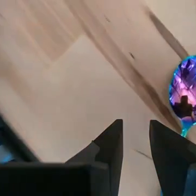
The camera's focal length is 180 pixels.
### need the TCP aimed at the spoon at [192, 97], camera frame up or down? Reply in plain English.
Seen from the hand camera, aiming at the spoon at [192, 97] calls for a shift up.

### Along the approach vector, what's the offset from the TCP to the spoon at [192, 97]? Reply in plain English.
The gripper's remaining advance to be level with the spoon at [192, 97] is 0.3 inches.

